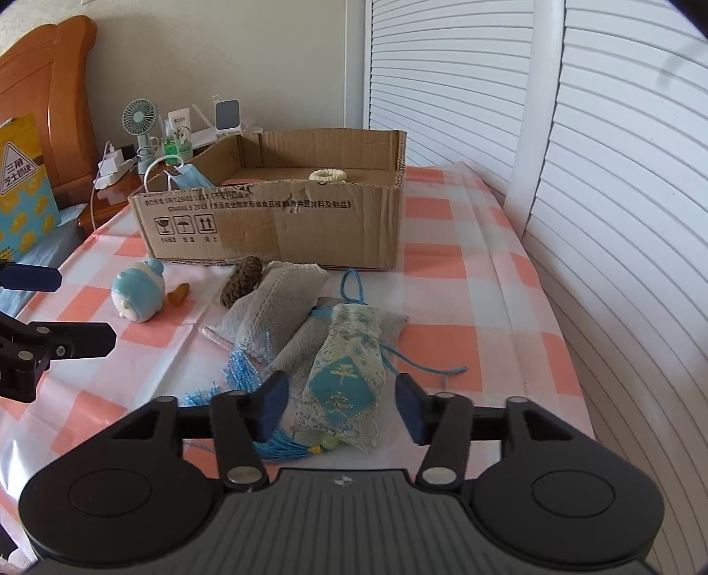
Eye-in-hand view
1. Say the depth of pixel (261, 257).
Around 283 mm.
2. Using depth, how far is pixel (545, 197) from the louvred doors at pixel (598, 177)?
It's about 87 mm.
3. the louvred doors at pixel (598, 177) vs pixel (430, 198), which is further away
Pixel (430, 198) is the farther one.
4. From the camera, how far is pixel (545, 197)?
Looks like 328 mm.
